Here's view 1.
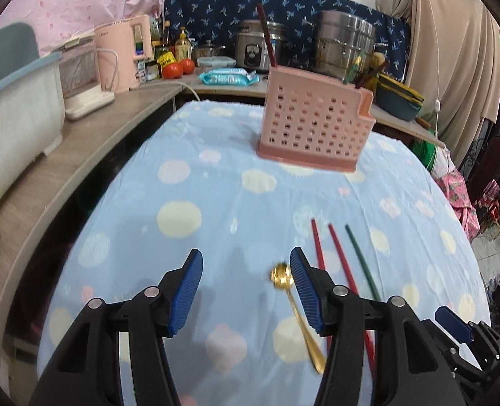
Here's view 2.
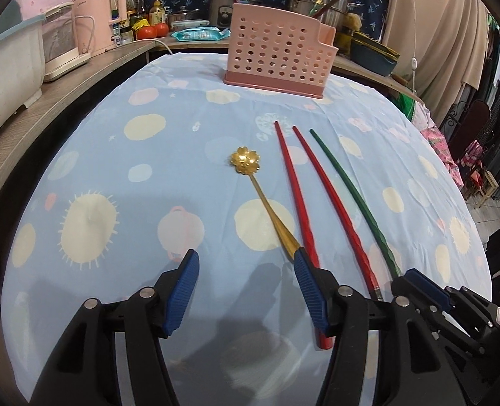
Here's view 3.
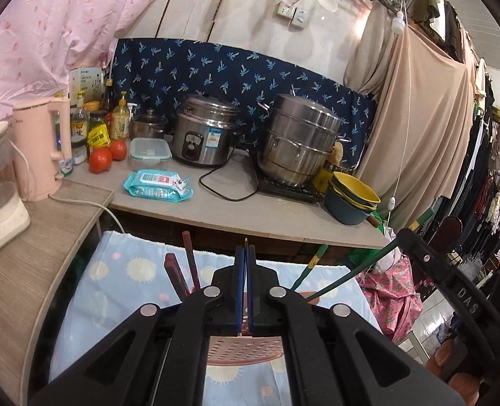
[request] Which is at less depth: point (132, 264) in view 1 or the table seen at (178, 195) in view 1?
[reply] point (132, 264) in view 1
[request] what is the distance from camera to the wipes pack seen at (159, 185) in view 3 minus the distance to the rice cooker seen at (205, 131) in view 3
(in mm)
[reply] -162 mm
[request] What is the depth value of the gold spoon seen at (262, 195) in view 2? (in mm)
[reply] 169 mm
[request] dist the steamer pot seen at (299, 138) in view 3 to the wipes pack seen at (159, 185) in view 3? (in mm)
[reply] 472 mm
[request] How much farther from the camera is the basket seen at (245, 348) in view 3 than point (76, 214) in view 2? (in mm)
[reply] 85 mm
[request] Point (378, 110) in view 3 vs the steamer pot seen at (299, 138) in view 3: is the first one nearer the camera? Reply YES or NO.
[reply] NO
